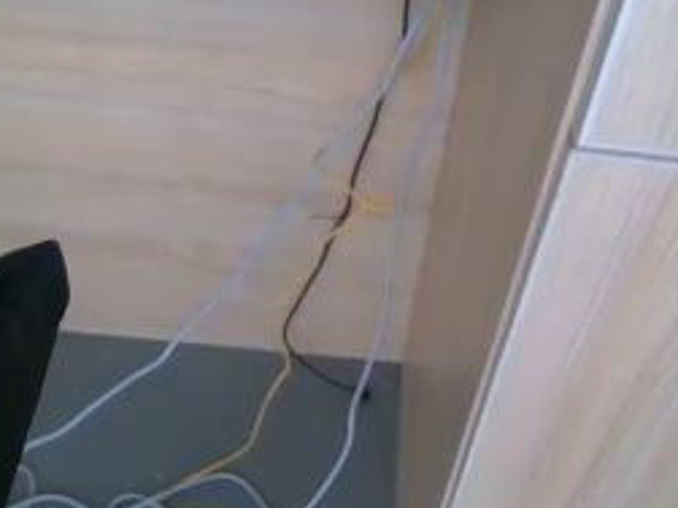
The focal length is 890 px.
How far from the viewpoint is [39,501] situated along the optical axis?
1.189m

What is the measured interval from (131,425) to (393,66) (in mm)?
631

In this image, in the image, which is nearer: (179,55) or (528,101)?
(528,101)

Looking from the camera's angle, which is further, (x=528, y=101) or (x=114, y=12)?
(x=114, y=12)

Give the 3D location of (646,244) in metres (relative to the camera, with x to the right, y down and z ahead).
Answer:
(0.156, -0.004, 0.452)

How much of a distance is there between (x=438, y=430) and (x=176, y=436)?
58.5 centimetres

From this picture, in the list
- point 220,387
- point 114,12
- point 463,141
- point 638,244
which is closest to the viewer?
point 638,244

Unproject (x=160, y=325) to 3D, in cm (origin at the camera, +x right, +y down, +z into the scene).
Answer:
(-26.1, 11.0, 134.8)

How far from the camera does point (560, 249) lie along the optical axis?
463mm

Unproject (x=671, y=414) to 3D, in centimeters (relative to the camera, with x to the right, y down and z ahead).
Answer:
(20.9, 10.1, 55.6)

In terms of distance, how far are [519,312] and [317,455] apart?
78.3 centimetres

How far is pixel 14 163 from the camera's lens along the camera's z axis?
1.153 m

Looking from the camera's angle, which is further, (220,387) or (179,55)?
(220,387)

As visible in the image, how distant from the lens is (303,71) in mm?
1011

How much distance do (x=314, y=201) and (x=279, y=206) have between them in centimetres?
4.7

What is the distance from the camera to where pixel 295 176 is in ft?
3.668

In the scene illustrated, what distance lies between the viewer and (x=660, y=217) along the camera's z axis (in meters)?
0.437

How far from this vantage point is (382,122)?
41.00 inches

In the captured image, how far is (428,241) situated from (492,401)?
565 mm

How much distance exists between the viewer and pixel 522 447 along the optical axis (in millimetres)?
601

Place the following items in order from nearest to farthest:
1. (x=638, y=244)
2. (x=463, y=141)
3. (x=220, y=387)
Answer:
(x=638, y=244)
(x=463, y=141)
(x=220, y=387)

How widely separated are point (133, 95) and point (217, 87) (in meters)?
0.101

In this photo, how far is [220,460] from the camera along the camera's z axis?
1232 mm
